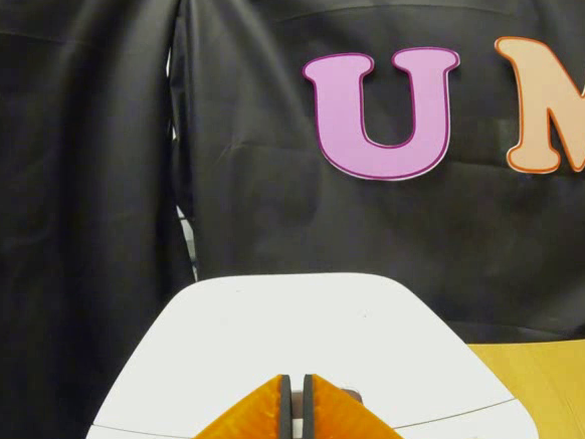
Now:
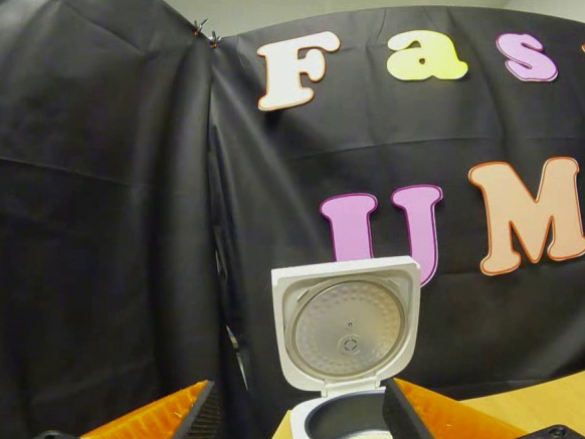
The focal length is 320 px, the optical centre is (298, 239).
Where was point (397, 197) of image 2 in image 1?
[400, 58]
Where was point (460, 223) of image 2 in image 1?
[482, 102]
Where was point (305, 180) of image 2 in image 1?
[288, 43]
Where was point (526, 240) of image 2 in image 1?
[568, 139]
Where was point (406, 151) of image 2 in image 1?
[414, 14]
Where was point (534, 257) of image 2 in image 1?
[576, 164]
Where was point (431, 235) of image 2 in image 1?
[442, 107]
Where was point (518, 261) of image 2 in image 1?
[556, 163]
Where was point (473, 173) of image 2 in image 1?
[502, 43]
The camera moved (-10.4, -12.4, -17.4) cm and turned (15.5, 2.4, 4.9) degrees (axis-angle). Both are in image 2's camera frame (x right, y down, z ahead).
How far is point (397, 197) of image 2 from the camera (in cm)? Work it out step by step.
Same point in image 1: (400, 58)
Lens distortion: too large to triangulate
Depth by eye ≈ 74.6 cm
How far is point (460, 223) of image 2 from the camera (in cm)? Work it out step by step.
Same point in image 1: (482, 102)
Lens distortion: too large to triangulate
Depth by eye ≈ 69.2 cm
